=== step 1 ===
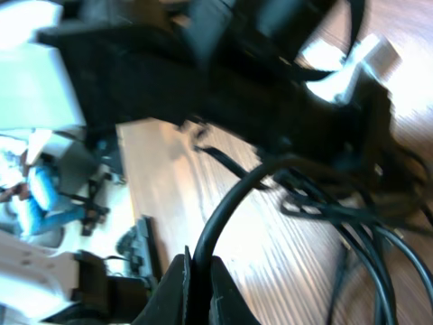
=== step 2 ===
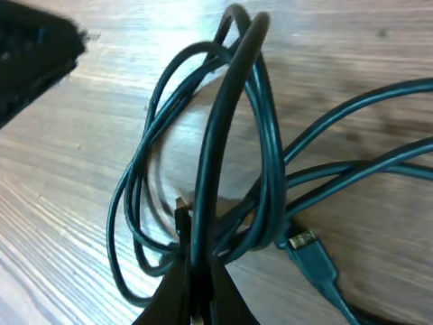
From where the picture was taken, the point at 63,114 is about 27.2 centimeters away.
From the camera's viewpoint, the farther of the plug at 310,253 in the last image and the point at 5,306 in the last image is the point at 5,306 in the last image.
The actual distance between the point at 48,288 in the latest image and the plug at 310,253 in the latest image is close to 27.3 centimeters.
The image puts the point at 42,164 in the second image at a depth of 29.1 centimeters.
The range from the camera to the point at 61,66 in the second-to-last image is 13.5 centimeters.
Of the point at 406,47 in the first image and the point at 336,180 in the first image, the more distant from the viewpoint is the point at 406,47 in the first image.
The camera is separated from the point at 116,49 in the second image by 23.6 centimeters.
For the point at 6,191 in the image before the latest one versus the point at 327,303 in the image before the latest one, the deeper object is the point at 6,191 in the image before the latest one.
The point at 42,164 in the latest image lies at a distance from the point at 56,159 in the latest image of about 2.7 centimeters.
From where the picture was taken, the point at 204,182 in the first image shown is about 46.9 centimeters away.
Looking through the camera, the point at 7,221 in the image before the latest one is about 230.7 centimeters away.
